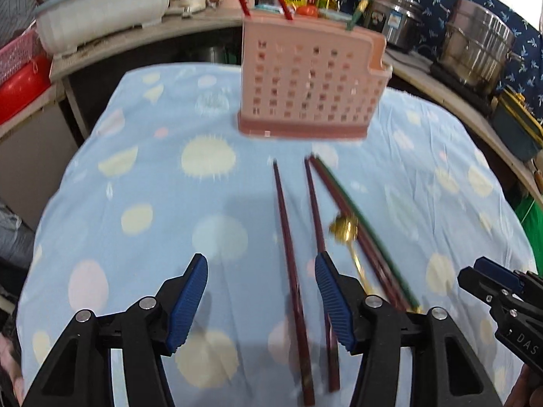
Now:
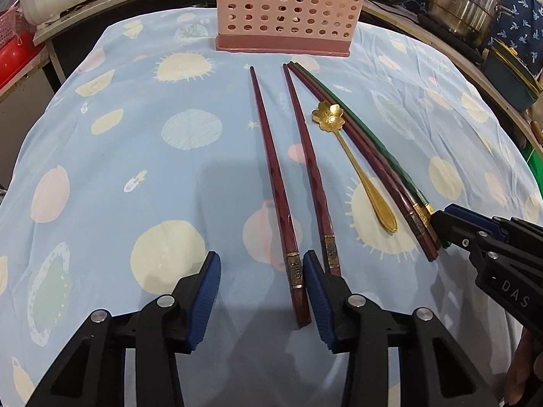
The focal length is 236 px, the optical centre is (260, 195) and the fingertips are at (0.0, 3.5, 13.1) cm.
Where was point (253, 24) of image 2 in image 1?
[277, 109]
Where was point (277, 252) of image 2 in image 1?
[294, 357]
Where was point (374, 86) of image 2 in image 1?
[388, 178]
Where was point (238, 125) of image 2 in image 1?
[262, 236]
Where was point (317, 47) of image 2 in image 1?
[337, 132]
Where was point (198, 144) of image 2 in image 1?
[227, 256]
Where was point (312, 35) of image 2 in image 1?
[334, 121]
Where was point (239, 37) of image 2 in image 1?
[263, 122]
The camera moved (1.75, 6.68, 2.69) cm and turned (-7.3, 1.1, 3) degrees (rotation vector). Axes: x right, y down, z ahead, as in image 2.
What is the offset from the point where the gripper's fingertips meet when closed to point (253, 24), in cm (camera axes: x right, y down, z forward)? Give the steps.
Match in image 1: (277, 109)
Lens distortion: too large to triangulate
Depth by eye ≈ 22.3 cm
Right of the camera ≈ -0.9 cm
Down from the camera ≈ -20.0 cm
From the fingertips = (right, down, depth) − fingertips = (-0.9, -20.0, 22.3) − (0.0, 3.5, 13.1) = (-0.9, -23.5, 9.2) cm
Is that point where the fingertips would close? no
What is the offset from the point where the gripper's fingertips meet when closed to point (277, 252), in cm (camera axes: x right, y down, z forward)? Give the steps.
Match in image 1: (294, 357)
Lens distortion: too large to triangulate
Depth by eye ≈ 12.9 cm
Right of the camera = (x − centre x) × depth / focal length = (277 − 260) × 12.9 / 236 = 0.9 cm
Down from the camera = (y − centre y) × depth / focal length = (252 − 195) × 12.9 / 236 = 3.1 cm
From the fingertips = (right, down, depth) − fingertips = (0.9, 3.1, 12.9) − (0.0, 3.5, 13.1) = (0.9, -0.4, -0.2) cm
Is that point where the fingertips would close? yes
